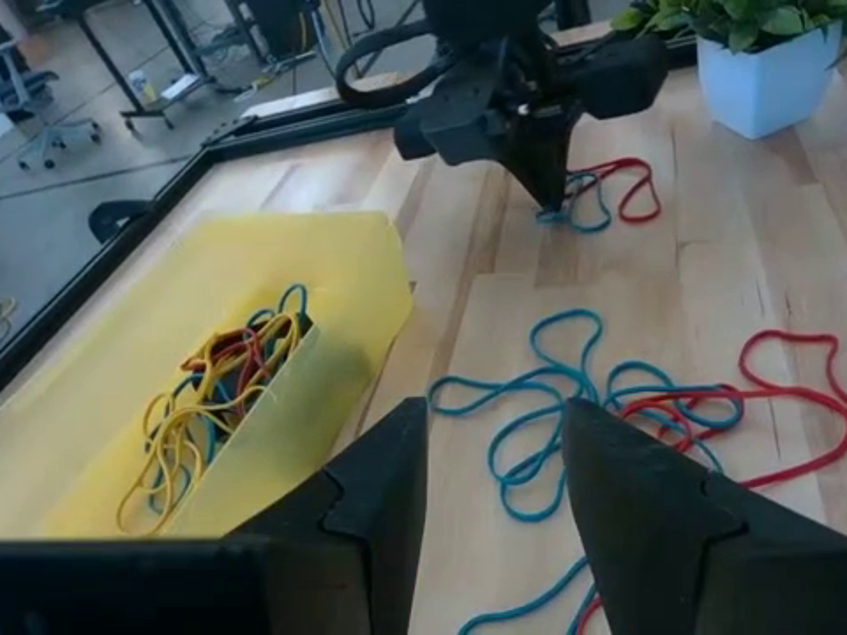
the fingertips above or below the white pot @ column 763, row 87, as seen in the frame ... Below.
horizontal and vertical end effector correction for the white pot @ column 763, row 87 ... Right 20.4cm; up 7.4cm.
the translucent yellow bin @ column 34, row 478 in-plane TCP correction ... Left 26.4cm; down 15.4cm.
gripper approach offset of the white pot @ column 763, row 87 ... 31.9cm.
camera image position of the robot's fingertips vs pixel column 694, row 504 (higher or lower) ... Higher.
